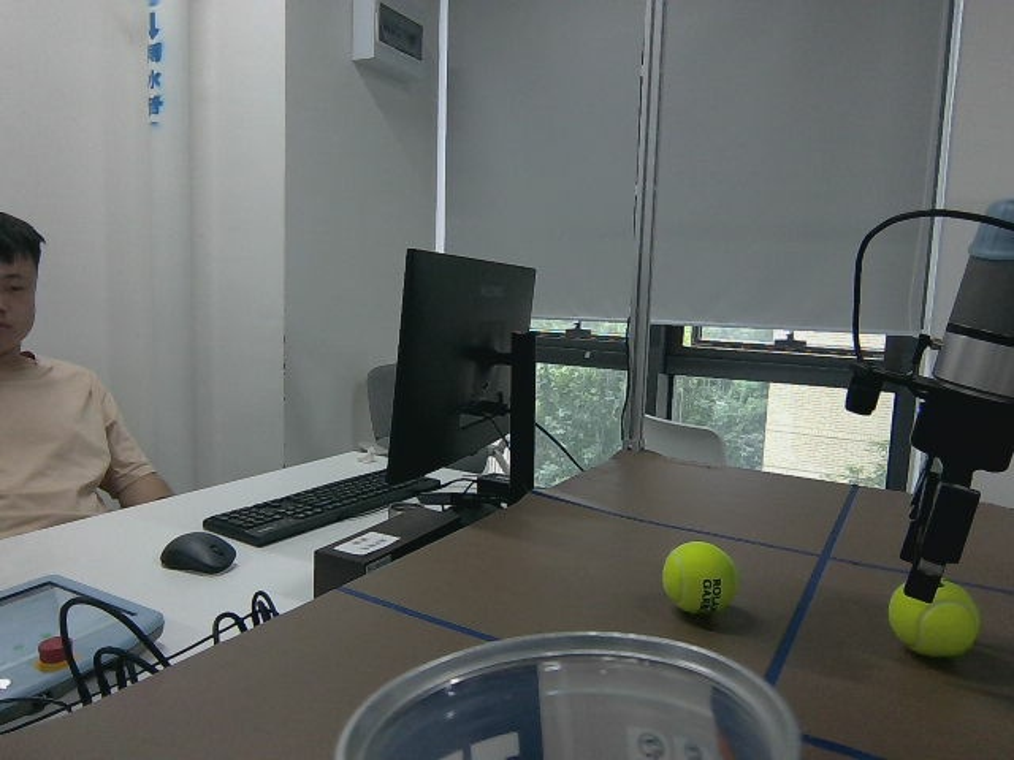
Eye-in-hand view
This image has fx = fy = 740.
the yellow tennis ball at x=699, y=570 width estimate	6.8 cm.
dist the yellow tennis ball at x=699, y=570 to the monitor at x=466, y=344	56.2 cm.
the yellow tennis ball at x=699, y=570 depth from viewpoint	68.0 cm.
